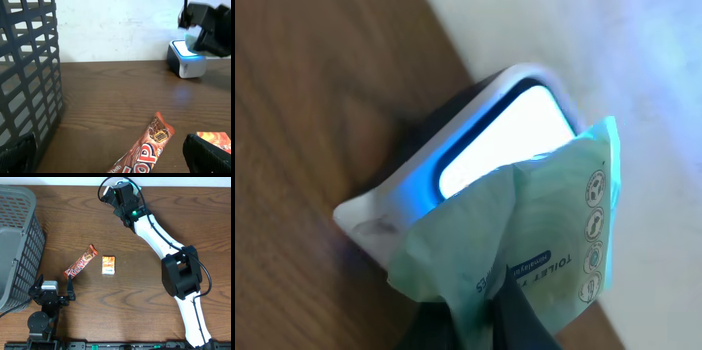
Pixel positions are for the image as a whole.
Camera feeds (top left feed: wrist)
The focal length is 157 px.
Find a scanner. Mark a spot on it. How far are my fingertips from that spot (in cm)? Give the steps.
Where the fingertips would meet: at (107, 142), depth: about 9.5 cm
Scanner: at (186, 60), depth: about 45.0 cm
Ahead = object depth - fingertip depth = 45.0 - 9.5 = 35.5 cm
Right of the fingertips: about 22.7 cm
Down from the fingertips: about -11.0 cm
Total distance = sqrt(ahead^2 + right^2 + down^2) = sqrt(35.5^2 + 22.7^2 + (-11.0)^2) = 43.5 cm
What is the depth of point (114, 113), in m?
0.36
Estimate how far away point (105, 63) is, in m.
0.59
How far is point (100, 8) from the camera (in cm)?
51.2
